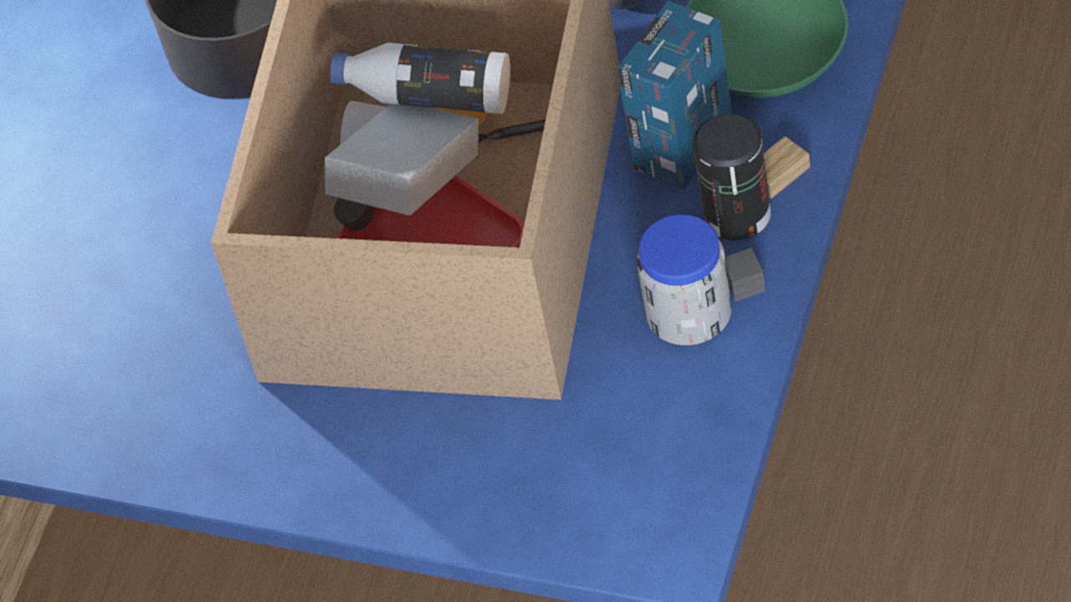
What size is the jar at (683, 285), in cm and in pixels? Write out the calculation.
Physical span ≈ 12.6 cm
Edge pixels: (674, 216), (692, 343)
Span in pixels = √((692 - 674)² + (343 - 216)²) = 128 px
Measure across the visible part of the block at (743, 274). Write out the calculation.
Physical span ≈ 4.3 cm
Edge pixels: (736, 253), (751, 295)
Span in pixels = √((751 - 736)² + (295 - 253)²) = 45 px
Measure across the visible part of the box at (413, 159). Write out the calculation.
Physical span ≈ 11.8 cm
Edge pixels: (342, 143), (459, 170)
Span in pixels = √((459 - 342)² + (170 - 143)²) = 120 px
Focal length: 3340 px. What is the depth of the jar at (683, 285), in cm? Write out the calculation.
Distance from the camera = focal length · physical span / span in pixels = 3340 · 12.6 / 128 = 328.8 cm
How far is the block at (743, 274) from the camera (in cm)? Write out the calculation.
Distance from the camera = focal length · physical span / span in pixels = 3340 · 4.3 / 45 = 319.2 cm
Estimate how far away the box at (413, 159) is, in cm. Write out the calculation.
Distance from the camera = focal length · physical span / span in pixels = 3340 · 11.8 / 120 = 328.4 cm
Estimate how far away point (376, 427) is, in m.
3.189
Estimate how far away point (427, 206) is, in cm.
329.7
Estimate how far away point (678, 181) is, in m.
3.309
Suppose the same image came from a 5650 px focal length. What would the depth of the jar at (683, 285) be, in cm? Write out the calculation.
Distance from the camera = focal length · physical span / span in pixels = 5650 · 12.6 / 128 = 556.2 cm
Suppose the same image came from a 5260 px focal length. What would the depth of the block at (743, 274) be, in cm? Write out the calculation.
Distance from the camera = focal length · physical span / span in pixels = 5260 · 4.3 / 45 = 502.6 cm
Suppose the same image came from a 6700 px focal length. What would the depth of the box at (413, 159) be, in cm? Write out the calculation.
Distance from the camera = focal length · physical span / span in pixels = 6700 · 11.8 / 120 = 658.8 cm
